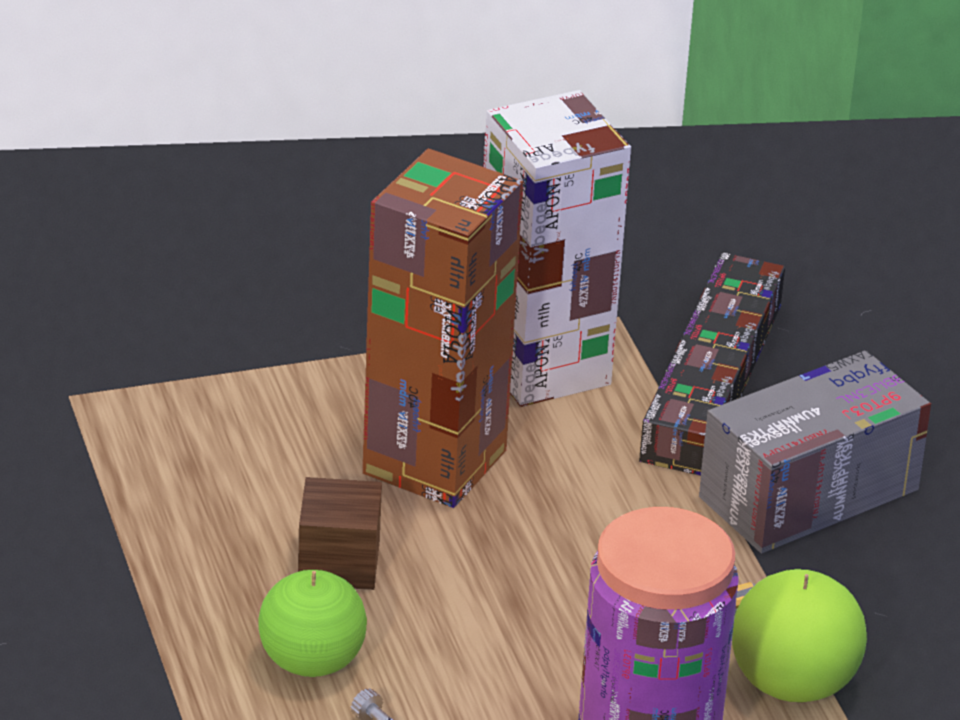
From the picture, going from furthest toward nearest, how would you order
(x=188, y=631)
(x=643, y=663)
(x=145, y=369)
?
(x=145, y=369)
(x=188, y=631)
(x=643, y=663)

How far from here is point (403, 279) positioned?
89.22 inches

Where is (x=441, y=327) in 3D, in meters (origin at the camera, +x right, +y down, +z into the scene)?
(-0.024, -0.021, 2.272)

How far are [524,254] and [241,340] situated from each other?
0.763ft

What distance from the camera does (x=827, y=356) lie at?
2.505m

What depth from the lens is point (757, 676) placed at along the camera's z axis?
2.184m

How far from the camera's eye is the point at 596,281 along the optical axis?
7.891ft

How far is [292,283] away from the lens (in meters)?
2.547

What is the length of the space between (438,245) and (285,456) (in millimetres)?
226

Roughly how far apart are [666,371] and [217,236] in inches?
14.54

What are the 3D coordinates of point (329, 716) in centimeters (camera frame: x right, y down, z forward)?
(-9.1, 21.6, 218.2)

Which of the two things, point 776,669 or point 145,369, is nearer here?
point 776,669

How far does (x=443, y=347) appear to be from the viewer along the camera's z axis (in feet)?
7.479

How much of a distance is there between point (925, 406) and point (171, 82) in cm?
197.3

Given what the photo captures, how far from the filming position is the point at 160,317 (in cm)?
250.7

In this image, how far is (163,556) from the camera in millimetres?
2297
